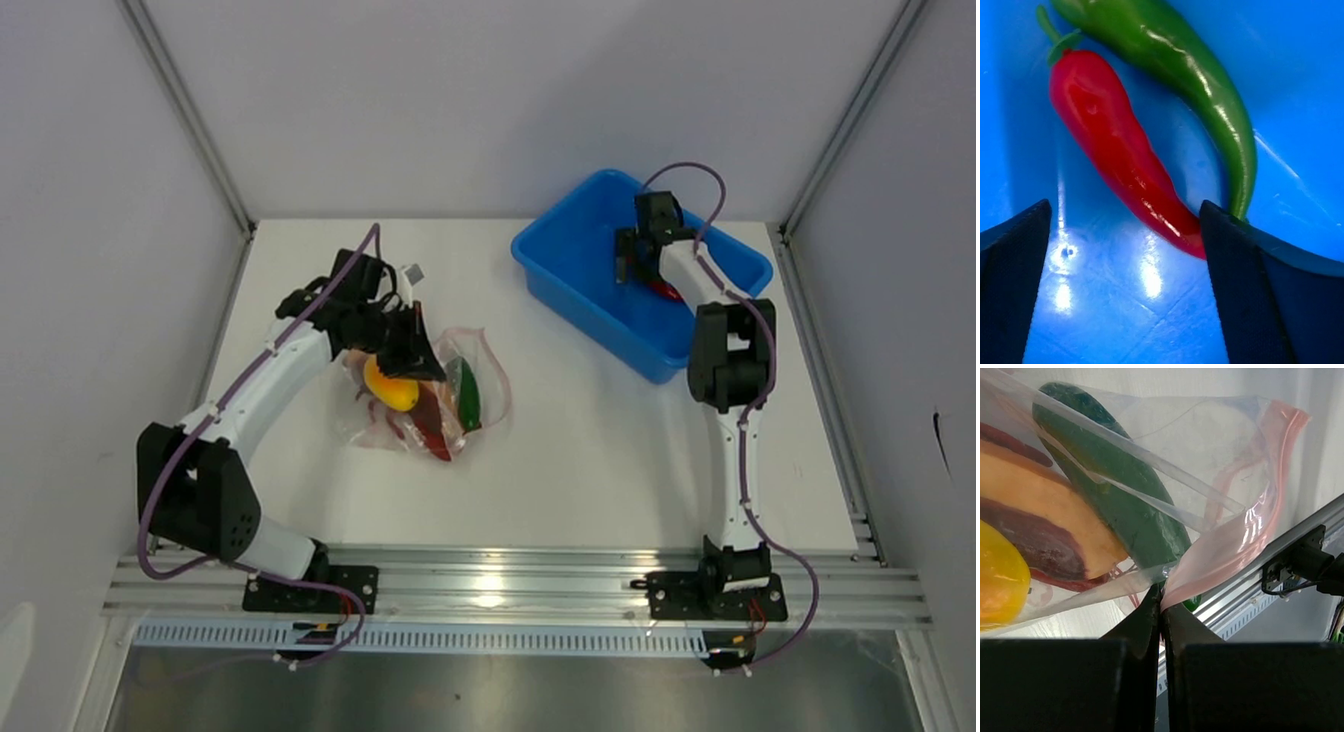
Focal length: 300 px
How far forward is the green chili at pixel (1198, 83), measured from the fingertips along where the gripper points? 1.6in
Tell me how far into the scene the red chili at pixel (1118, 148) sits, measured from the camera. 5.4in
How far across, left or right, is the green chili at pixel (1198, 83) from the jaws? Right: 1.4in
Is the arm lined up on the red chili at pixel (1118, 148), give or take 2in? Yep
